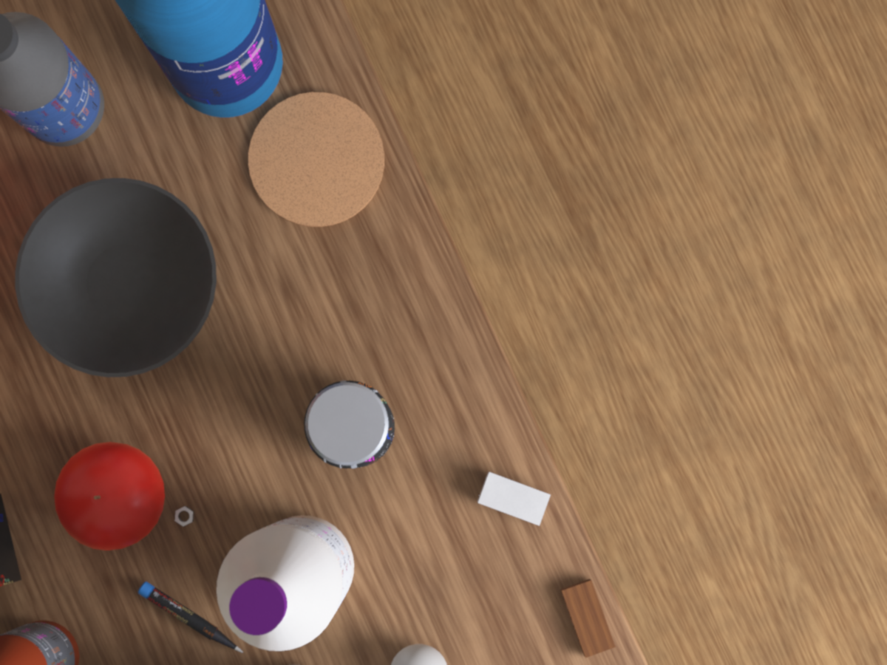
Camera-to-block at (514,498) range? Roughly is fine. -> Around 42 in.
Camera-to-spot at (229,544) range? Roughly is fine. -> Around 43 in.
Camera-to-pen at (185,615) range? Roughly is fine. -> Around 42 in.
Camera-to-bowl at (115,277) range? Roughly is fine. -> Around 43 in.
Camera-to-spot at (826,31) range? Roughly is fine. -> Around 73 in.
